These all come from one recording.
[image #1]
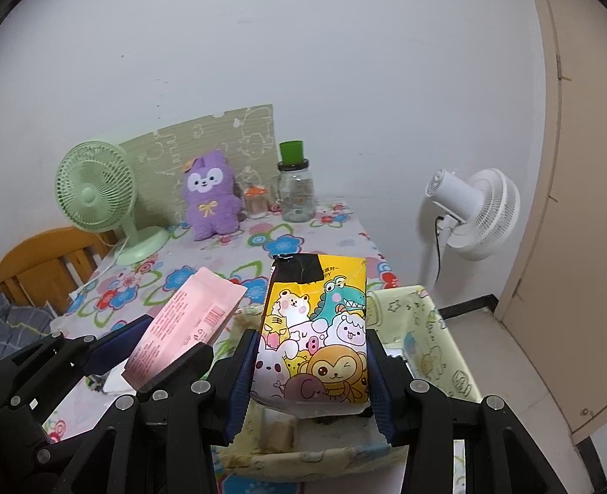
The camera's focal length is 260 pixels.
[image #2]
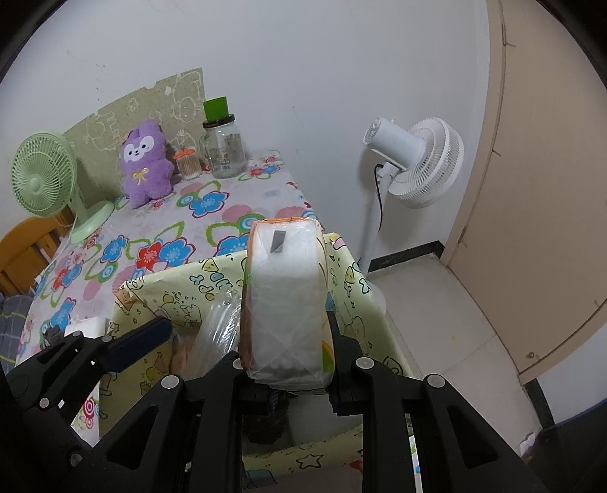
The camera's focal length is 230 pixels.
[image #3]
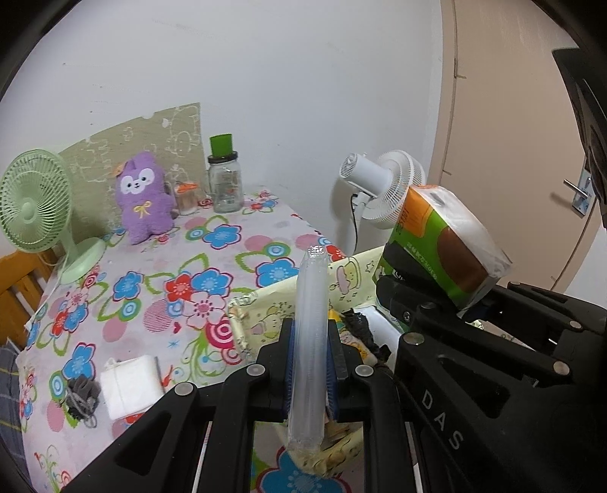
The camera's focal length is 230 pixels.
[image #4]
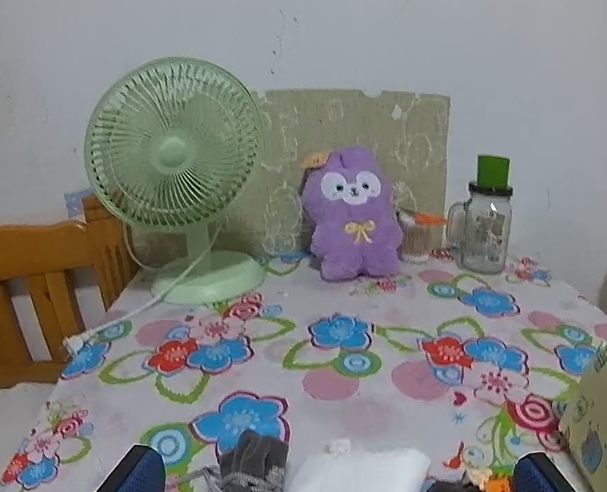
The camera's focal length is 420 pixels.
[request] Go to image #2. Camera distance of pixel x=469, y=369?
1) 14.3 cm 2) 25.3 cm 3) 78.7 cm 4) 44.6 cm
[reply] 3)
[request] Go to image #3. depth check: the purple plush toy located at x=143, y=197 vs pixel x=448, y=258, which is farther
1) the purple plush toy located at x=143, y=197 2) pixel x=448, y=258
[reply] 1)
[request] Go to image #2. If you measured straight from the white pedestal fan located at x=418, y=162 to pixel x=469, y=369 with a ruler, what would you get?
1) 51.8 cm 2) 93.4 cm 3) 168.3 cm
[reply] 2)
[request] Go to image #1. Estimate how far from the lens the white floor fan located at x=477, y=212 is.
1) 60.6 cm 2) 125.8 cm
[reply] 1)
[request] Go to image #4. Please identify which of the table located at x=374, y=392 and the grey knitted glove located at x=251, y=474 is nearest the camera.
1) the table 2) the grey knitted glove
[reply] 2)
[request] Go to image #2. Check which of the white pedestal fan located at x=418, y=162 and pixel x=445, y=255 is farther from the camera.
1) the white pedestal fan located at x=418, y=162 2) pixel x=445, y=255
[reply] 2)
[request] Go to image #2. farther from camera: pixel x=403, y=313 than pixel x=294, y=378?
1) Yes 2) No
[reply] 1)
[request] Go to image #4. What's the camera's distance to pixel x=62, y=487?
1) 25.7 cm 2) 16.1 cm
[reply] 1)
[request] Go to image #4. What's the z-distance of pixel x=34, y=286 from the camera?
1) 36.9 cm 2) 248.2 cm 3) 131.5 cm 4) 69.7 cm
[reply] 4)
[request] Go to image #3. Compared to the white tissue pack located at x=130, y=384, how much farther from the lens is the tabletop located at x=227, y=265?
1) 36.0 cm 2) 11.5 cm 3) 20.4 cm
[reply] 3)
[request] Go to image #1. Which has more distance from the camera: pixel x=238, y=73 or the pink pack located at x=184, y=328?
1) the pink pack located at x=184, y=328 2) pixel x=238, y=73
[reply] 2)
